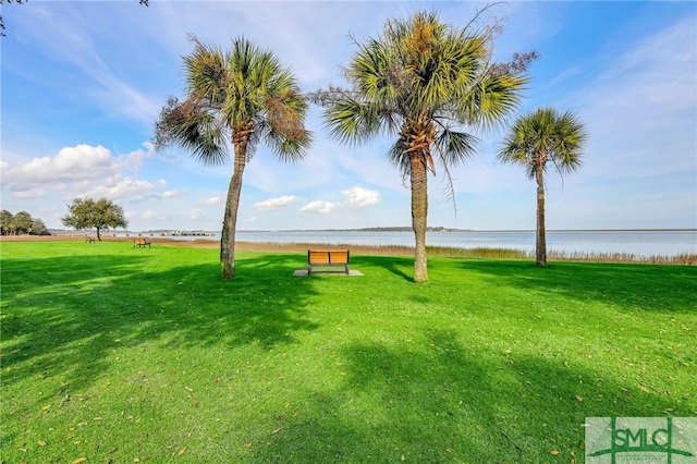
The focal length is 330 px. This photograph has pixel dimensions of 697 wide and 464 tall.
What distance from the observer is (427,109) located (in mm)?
10117

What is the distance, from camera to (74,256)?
19703 millimetres

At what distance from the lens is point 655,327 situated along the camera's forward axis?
237 inches

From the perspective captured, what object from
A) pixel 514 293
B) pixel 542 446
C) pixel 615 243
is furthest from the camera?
pixel 615 243

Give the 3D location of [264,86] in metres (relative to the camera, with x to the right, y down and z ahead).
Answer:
(-2.84, -4.89, 11.10)

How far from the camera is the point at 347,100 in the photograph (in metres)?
10.9

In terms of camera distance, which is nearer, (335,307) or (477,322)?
(477,322)

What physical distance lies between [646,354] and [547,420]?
282 centimetres

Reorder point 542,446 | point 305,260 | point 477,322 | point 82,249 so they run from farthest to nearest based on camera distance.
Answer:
1. point 82,249
2. point 305,260
3. point 477,322
4. point 542,446

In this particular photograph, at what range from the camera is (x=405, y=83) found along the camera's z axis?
9.62 meters

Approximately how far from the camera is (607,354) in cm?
480

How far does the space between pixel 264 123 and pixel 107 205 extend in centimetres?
5084

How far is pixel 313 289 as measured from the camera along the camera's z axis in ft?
31.7

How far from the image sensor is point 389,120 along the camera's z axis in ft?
36.4

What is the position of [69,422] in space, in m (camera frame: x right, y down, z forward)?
(-2.73, 1.86, 3.23)

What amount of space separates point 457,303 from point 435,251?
21.8 m

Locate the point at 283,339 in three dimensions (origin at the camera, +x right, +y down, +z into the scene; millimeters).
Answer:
(-1084, 1795, 5520)

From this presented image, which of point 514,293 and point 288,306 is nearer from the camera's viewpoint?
point 288,306

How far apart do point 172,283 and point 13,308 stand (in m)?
3.83

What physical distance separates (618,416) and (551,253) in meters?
28.0

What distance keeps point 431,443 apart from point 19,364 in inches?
213

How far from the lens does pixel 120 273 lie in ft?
42.0

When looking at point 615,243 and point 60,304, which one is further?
point 615,243
